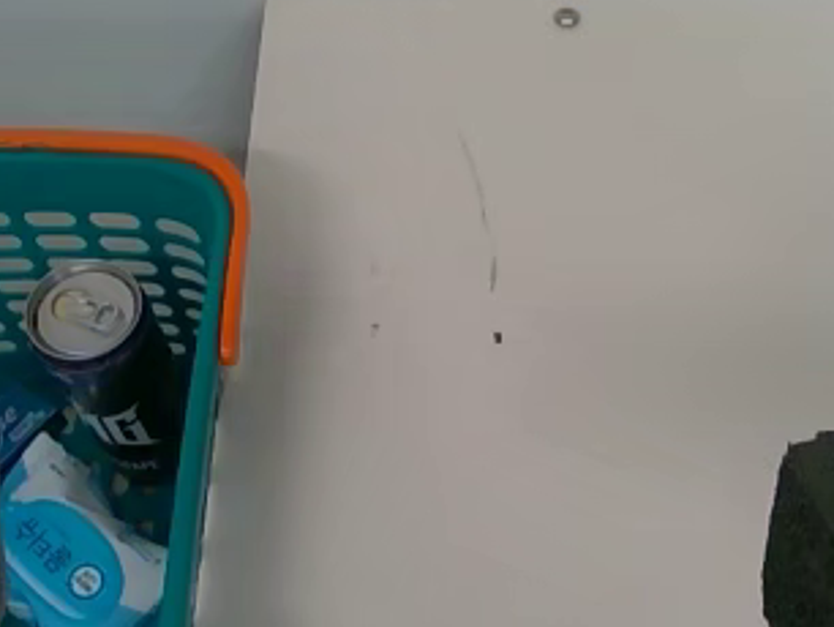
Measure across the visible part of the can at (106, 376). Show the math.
Actual size ≈ 5.4 cm
Endpoints: (72, 399), (166, 338)
Apparent size = sqrt((166 - 72)^2 + (399 - 338)^2) = 112 px
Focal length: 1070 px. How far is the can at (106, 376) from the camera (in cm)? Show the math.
Depth = focal length * actual size / apparent size = 1070 * 5.4 / 112 = 51.6 cm
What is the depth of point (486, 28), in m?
0.588
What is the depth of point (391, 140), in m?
0.553
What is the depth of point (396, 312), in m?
0.508
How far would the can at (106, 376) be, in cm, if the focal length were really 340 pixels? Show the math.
Depth = focal length * actual size / apparent size = 340 * 5.4 / 112 = 16.4 cm
